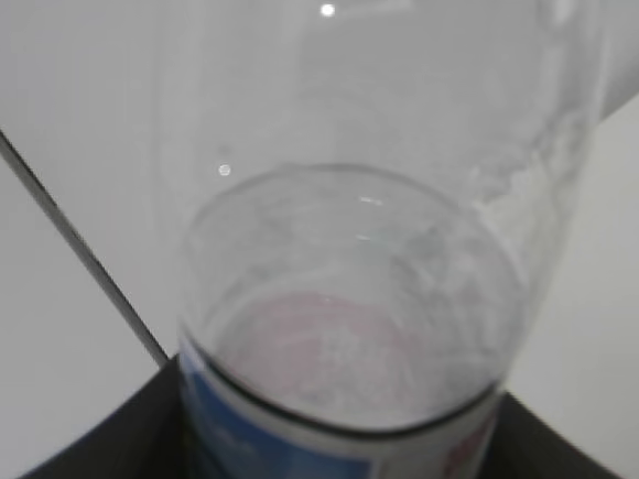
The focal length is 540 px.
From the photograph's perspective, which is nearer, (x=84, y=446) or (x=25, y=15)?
(x=84, y=446)

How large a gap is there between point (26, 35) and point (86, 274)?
0.457 feet

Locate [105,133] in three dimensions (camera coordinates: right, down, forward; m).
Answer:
(-0.127, -0.063, 0.321)

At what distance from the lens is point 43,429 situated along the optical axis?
0.35m

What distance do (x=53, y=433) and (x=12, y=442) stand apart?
2.3 centimetres

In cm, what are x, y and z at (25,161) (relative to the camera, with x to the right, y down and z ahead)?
(-16.6, -4.4, 30.7)

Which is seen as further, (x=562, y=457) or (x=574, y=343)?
(x=574, y=343)

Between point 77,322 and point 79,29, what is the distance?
17.4cm

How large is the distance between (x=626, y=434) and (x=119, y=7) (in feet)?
1.10

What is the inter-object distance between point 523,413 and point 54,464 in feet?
0.24

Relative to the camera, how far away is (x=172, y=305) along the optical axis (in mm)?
363

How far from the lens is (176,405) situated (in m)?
0.09

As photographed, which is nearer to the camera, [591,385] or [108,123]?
[591,385]

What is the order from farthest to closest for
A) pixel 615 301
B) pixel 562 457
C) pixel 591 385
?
pixel 615 301, pixel 591 385, pixel 562 457

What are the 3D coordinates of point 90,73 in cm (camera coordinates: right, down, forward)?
(-13.1, -9.5, 31.0)

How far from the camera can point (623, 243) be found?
35.8 cm

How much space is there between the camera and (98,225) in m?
0.33

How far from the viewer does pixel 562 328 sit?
312 mm

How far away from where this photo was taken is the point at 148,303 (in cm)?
35.5

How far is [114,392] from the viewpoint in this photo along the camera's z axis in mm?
360

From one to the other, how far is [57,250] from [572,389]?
294 mm

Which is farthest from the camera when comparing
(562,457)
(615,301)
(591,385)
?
(615,301)

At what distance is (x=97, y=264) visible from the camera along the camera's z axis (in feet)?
1.11
